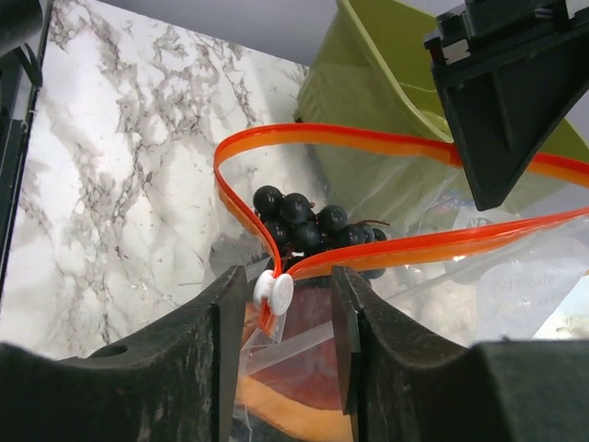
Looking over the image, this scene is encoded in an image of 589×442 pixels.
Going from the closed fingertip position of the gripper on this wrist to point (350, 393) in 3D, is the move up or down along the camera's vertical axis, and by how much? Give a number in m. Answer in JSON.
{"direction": "down", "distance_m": 0.024}

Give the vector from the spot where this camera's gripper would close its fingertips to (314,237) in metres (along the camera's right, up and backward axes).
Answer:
(0.013, 0.010, -0.082)

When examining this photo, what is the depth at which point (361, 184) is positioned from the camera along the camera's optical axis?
42.0cm

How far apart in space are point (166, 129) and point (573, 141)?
20.84 inches

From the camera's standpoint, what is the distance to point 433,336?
0.264 ft

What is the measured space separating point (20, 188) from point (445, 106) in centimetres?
33.1

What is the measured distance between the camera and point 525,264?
173 millimetres

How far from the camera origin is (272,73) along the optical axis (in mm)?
597

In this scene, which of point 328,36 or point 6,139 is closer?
point 6,139

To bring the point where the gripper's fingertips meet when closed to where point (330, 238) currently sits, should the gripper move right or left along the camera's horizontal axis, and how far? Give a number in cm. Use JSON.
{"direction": "right", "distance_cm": 2.4}

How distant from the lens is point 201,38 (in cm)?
56.5

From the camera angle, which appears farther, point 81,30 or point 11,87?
point 81,30

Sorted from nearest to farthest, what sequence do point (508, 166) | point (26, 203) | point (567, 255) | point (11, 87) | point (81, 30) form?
point (567, 255)
point (508, 166)
point (26, 203)
point (11, 87)
point (81, 30)

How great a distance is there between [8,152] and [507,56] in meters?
0.375

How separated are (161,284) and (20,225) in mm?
116

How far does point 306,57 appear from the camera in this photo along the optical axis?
2.224 feet

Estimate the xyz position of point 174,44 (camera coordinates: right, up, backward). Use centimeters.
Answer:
(-15.7, 23.2, -52.8)

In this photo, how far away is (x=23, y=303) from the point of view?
28.5cm

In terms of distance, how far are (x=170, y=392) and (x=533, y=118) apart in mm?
186

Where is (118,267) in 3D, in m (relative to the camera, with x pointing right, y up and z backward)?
(-0.144, -0.038, -0.330)

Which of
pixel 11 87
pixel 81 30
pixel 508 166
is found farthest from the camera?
pixel 81 30

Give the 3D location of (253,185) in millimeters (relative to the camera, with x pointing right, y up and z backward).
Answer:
(-45, 40, -449)

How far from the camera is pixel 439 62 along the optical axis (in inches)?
6.72

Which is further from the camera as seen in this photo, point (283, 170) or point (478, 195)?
point (283, 170)

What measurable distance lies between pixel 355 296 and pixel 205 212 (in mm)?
312

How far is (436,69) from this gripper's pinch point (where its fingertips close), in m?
0.109

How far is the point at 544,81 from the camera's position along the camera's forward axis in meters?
0.166
